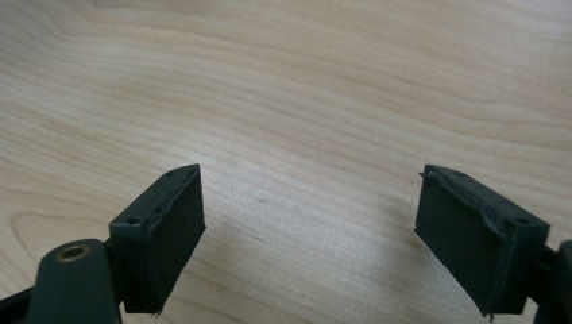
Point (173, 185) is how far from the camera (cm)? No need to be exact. 8
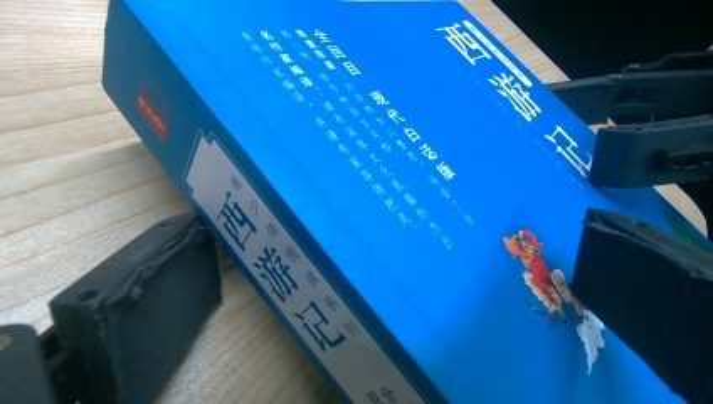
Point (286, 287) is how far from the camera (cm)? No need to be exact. 7
